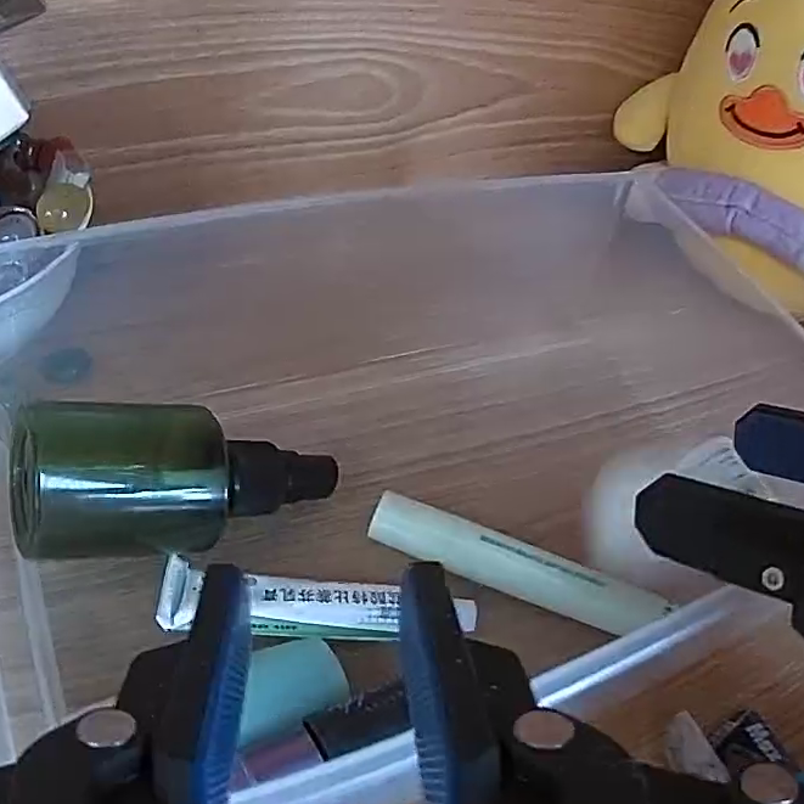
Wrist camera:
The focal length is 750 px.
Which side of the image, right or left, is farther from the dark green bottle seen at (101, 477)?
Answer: Right.
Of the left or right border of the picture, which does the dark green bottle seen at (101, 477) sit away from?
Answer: Right.
